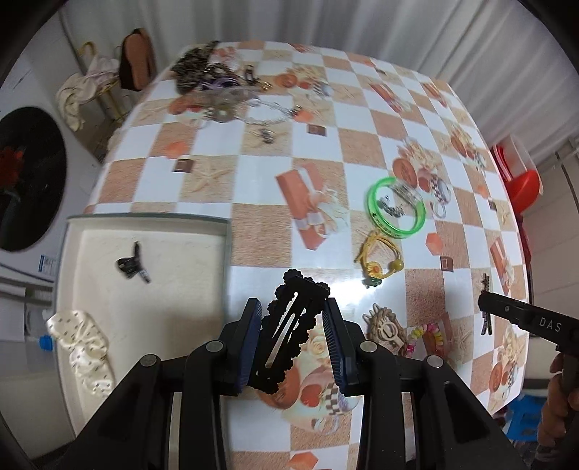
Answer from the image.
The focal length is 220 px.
Could you estimate how far the checkered table near (x=254, y=173) is from the camera?
a: 43.3 centimetres b: 23.9 centimetres
Answer: b: 23.9 centimetres
How much distance separates the camera from the white tray near (x=152, y=223)?
a: 18.7 centimetres b: 31.9 centimetres c: 54.2 centimetres
Answer: a: 18.7 centimetres
If I'm looking through this camera, how far away is the woven clip near (x=385, y=328)?
a: 10.2 centimetres b: 42.1 centimetres c: 85.6 centimetres d: 20.7 centimetres
Answer: d: 20.7 centimetres
I'd like the distance from the camera to the small black clip near (x=131, y=263).
a: 17.3 centimetres b: 11.8 centimetres c: 25.3 centimetres
Answer: a: 17.3 centimetres
Distance of the white tray near (x=152, y=223) relative to the woven clip near (x=385, y=328)?
a: 6.9 centimetres b: 16.6 centimetres c: 25.8 centimetres d: 10.7 centimetres
Answer: c: 25.8 centimetres
